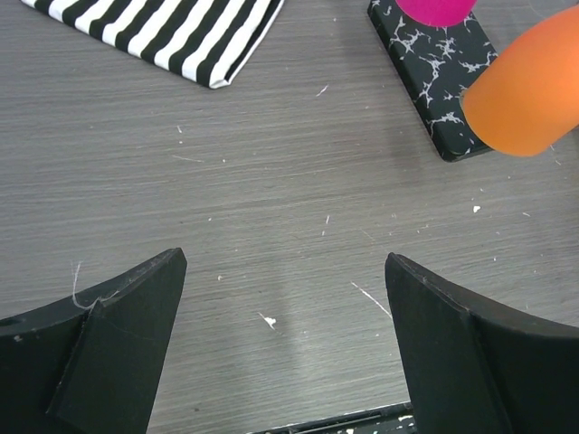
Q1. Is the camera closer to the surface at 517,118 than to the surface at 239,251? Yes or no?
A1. Yes

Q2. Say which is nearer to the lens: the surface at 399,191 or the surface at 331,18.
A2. surface at 399,191

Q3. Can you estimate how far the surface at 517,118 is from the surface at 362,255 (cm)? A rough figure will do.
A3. 20

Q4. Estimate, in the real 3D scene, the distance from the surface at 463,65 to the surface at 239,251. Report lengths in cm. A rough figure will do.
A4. 38

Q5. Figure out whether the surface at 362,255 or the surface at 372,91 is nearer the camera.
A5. surface at 362,255

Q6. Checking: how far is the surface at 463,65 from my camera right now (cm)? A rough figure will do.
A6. 47

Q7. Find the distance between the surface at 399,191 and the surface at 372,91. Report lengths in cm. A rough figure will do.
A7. 14

